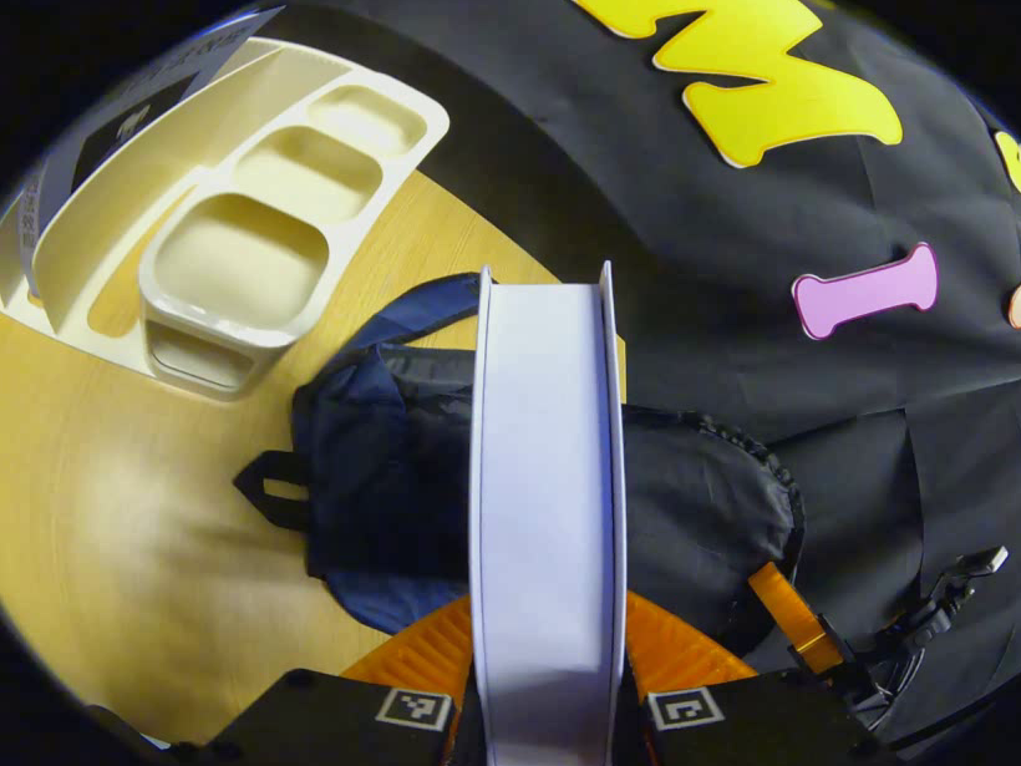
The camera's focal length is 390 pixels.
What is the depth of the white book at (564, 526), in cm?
9.8
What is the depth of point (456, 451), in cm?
31.9
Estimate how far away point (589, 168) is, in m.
0.369
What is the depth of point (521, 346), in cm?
10.7
